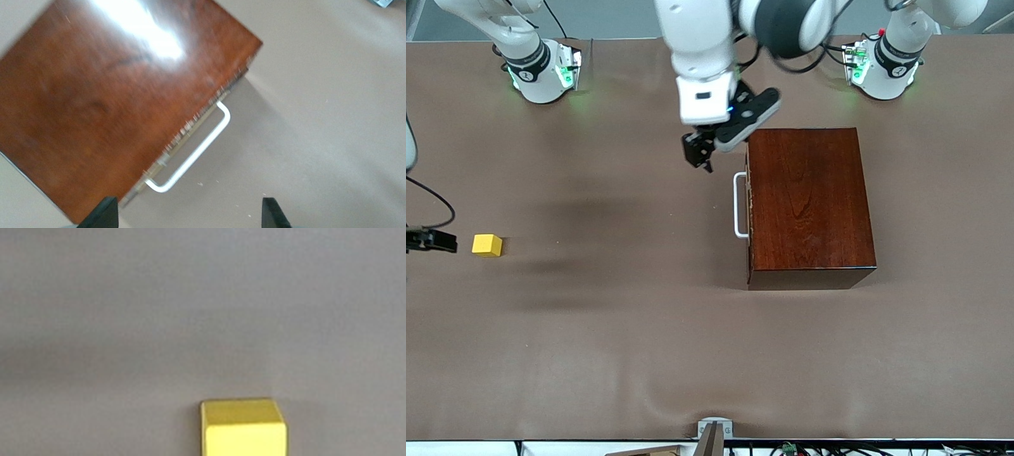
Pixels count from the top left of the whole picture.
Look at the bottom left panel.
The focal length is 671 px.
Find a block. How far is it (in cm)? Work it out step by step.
Position in the image: (244, 448)
Edge pixels: (200, 450), (287, 447)
Apparent span = √((287 − 200)² + (450 − 447)²) = 87 px
Actual span ≈ 5.4 cm
Distance from the camera = focal length × actual span ÷ apparent span = 671 × 5.4 ÷ 87 = 41.6 cm
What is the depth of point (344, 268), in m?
0.44
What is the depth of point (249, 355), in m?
0.45
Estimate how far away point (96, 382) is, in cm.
45.2
